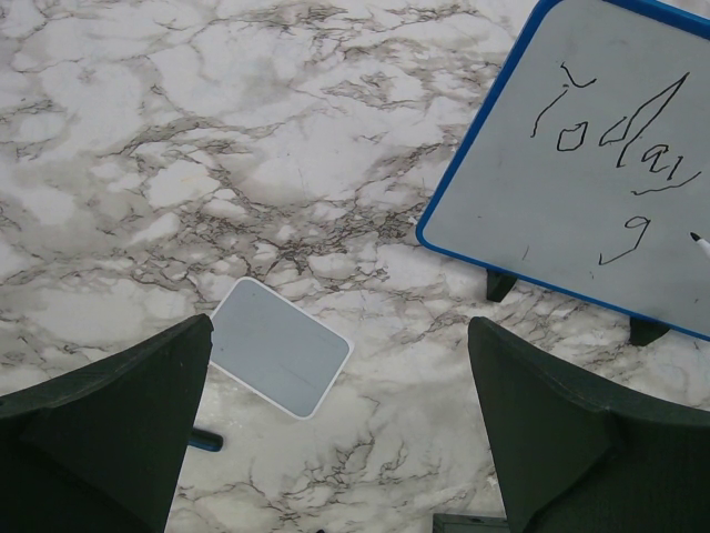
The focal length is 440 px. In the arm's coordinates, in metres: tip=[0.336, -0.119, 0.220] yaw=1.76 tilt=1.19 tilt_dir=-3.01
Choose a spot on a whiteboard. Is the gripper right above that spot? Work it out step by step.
Whiteboard: at (572, 189)
Where the gripper would land: (314, 372)
Error right in the picture ≈ 0.160 m
Error up in the picture ≈ 0.110 m
Picture right, in the arm's axes = (cos(yaw), sin(yaw)) = (cos(1.76), sin(1.76)) = (-0.188, 0.982)
Picture up, in the arm's axes = (-sin(yaw), cos(yaw)) = (-0.982, -0.188)
Move = error right * picture right + error up * picture up = 0.160 * (-0.188, 0.982) + 0.110 * (-0.982, -0.188) = (-0.138, 0.136) m
Goal = tip + move = (0.336, -0.119) + (-0.138, 0.136) = (0.198, 0.017) m
Distance to move = sqrt((-0.138)^2 + 0.136^2) = 0.194 m
Lined up (within 0.02 m)? 0.194 >= 0.02, so no
